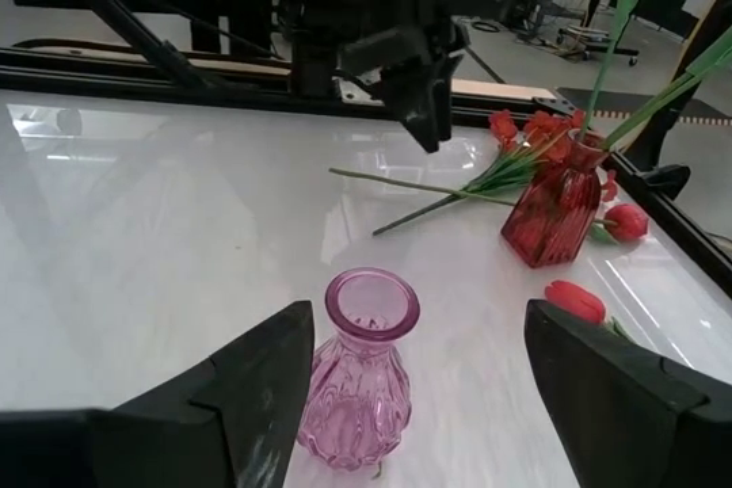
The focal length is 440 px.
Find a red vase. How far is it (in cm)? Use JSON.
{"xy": [544, 231], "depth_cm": 37.8}
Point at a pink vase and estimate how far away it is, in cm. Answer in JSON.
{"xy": [357, 408], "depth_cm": 19.2}
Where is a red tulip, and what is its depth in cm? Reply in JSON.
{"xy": [568, 296], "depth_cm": 33.6}
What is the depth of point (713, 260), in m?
0.42
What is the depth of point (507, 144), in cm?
52.0
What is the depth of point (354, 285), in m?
0.17
